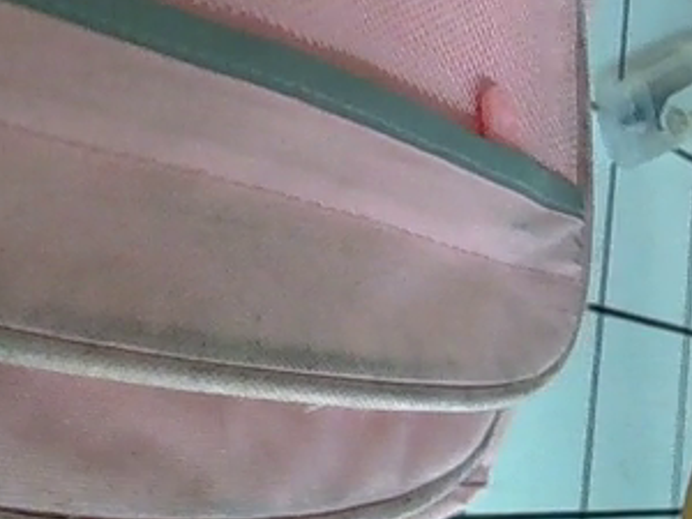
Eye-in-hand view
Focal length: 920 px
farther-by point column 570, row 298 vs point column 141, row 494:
3 inches
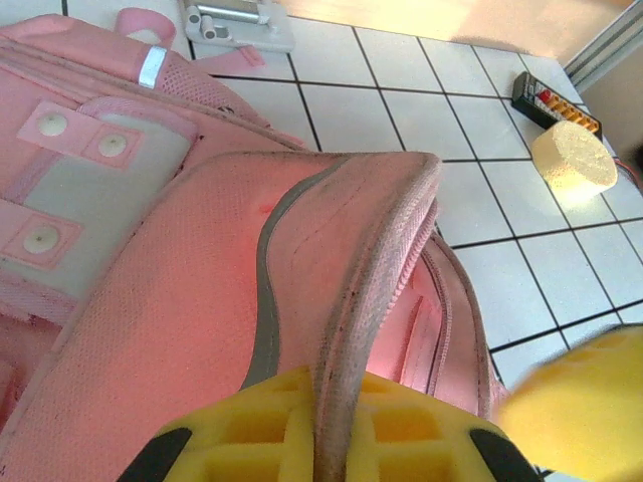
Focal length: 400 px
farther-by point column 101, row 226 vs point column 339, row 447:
5 inches
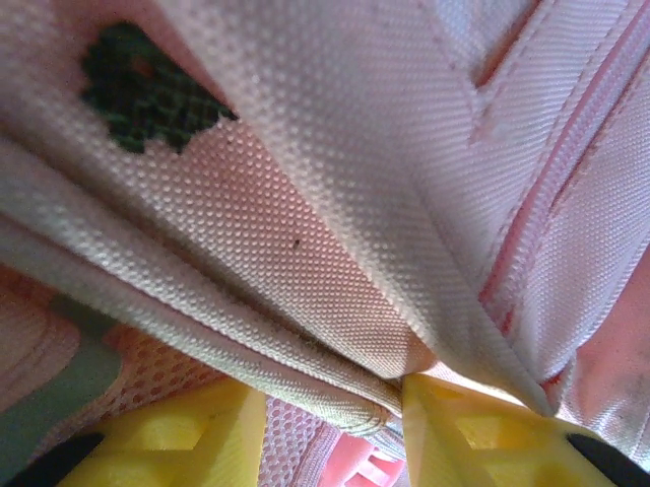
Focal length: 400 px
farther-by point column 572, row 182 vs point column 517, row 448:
1 inch
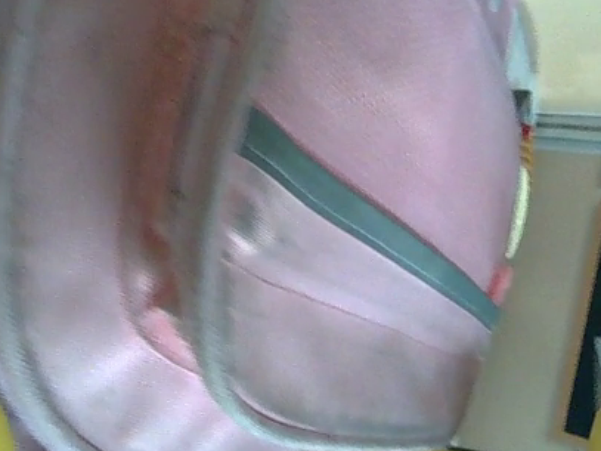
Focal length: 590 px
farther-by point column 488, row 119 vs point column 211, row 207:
4 inches
